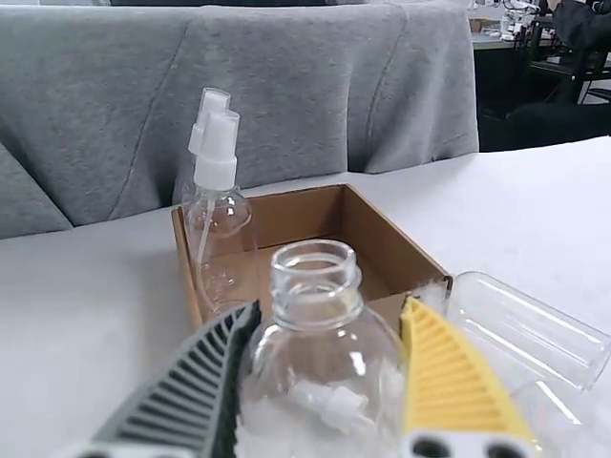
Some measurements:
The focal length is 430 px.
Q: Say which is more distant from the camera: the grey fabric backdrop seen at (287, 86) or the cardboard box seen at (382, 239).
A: grey fabric backdrop
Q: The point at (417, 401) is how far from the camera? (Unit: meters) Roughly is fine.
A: 0.08
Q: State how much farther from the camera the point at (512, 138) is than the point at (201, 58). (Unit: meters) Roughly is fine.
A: 1.18
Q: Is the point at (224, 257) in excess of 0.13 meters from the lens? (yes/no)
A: Yes
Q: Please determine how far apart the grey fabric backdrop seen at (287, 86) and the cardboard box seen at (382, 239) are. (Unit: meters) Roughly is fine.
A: 0.19
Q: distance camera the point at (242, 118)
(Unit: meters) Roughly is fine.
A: 0.42
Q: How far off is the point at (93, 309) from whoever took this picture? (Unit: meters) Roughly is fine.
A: 0.31
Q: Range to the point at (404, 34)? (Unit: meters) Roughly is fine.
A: 0.42
